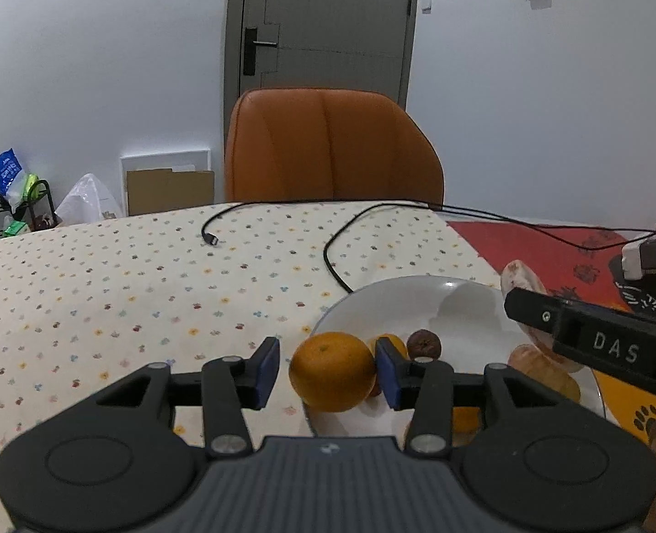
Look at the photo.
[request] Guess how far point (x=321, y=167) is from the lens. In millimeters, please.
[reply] 621 millimeters.
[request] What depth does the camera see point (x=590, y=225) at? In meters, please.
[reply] Roughly 0.660 meters from the viewpoint.
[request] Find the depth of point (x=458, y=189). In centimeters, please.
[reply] I'd say 123.2 centimeters.
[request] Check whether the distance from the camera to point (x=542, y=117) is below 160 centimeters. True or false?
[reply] True
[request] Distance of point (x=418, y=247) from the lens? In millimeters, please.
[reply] The camera is 396 millimeters from point (x=418, y=247).
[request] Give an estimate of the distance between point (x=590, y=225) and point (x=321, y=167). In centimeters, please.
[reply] Close to 67.5 centimeters.
